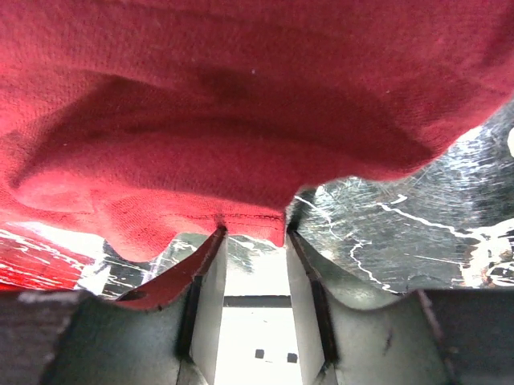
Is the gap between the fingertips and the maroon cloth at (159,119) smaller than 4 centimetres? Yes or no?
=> no
